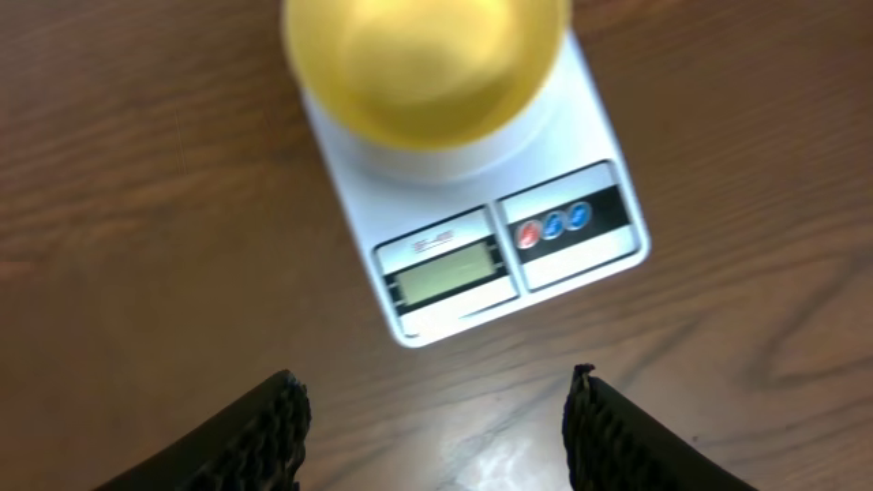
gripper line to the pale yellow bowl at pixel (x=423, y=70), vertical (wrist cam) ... up: 5.3 cm
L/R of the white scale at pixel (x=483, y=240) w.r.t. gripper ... right
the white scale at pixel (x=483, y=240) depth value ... 24.4 cm
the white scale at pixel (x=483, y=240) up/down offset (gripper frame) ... down: 3.3 cm
